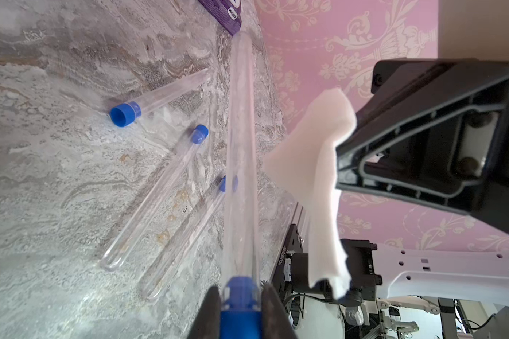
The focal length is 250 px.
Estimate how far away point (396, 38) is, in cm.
53.7
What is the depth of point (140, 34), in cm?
23.1
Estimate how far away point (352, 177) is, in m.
0.108
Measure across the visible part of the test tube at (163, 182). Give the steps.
Actual size ≈ 15.5 cm
Endpoints: (106, 269), (203, 125)
Size in pixels = √((203 − 106)² + (269 − 125)²) = 174 px
